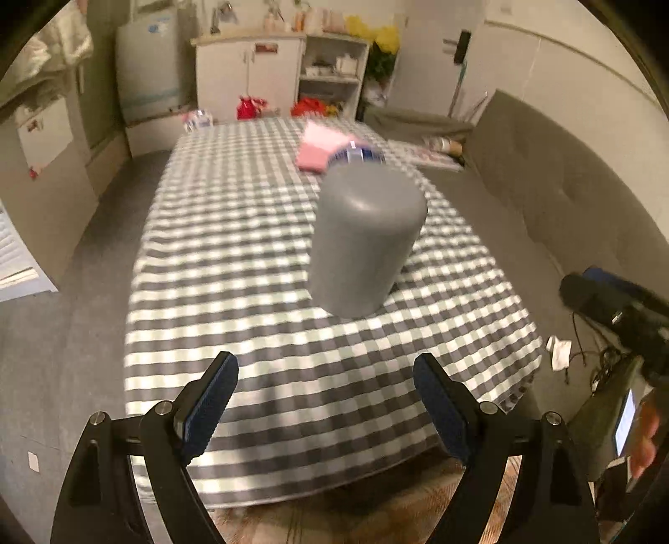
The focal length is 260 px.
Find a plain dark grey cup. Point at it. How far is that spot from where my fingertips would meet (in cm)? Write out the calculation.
Where the fingertips would meet: at (324, 353), depth ~ 13.1 cm
Plain dark grey cup: at (372, 212), depth ~ 13.0 cm
Ahead = object depth - fingertip depth = 13.0 - 13.1 = -0.1 cm
Right of the fingertips ~ 2.5 cm
Down from the fingertips ~ -7.4 cm
Total distance = sqrt(ahead**2 + right**2 + down**2) = sqrt((-0.1)**2 + 2.5**2 + (-7.4)**2) = 7.8 cm
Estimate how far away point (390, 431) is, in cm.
15.1
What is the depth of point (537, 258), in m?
0.671
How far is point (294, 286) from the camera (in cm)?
21.2
